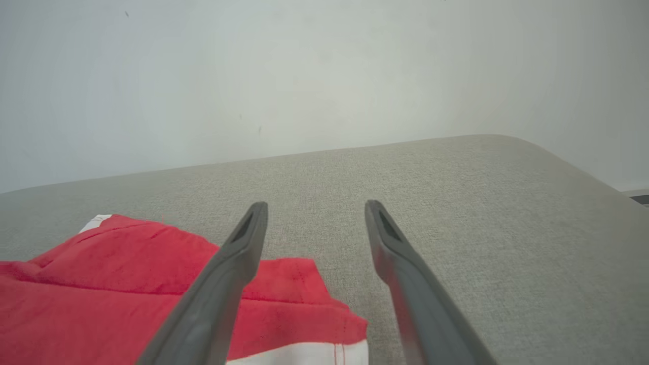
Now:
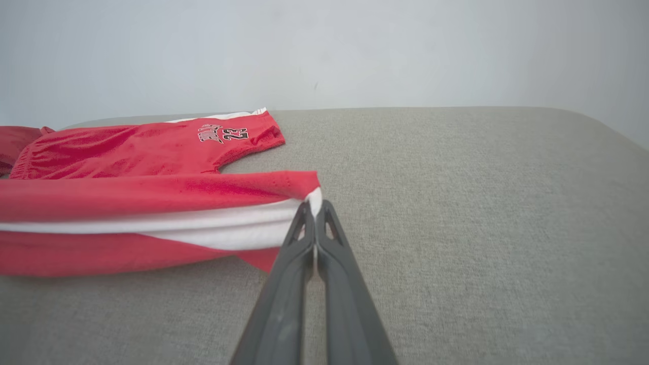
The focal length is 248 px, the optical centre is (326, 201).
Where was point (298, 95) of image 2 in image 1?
[242, 142]
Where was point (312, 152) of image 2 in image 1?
hidden
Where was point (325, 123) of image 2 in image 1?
[264, 181]
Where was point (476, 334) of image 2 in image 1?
out of view
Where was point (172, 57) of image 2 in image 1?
[97, 115]
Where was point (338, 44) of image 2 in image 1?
[276, 89]
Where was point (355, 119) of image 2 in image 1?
[297, 172]
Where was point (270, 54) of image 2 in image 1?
[206, 104]
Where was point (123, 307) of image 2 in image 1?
out of view
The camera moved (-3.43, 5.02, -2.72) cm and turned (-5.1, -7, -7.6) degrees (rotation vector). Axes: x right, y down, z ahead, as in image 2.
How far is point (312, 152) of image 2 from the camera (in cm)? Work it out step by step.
Match in image 1: hidden, so can't triangulate
Depth ≈ 28.9 cm
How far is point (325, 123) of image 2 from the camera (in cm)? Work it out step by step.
Match in image 1: (264, 181)
Lens distortion: small
Without the rotation = (264, 181) rotated by (5.1, 7, 7.6) degrees = (299, 153)
Disparity in y = 153 - 123 = 30 px
Pixels from centre = 153 - 201 = -48 px
Depth = (focal length × move down - pixels from centre × move ahead) / disparity = (248 × 5.02 - (-48) × (-2.72)) / 30 = (1244.96 - 130.56) / 30 = 1114.4 / 30 = 37.1 cm
